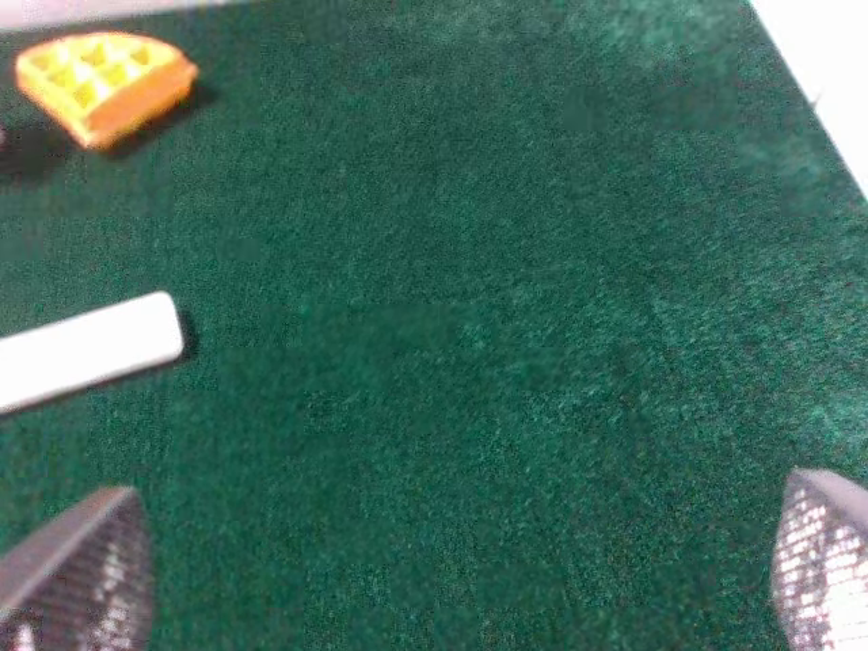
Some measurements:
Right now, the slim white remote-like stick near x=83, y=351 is 14.8 in from the gripper tips.
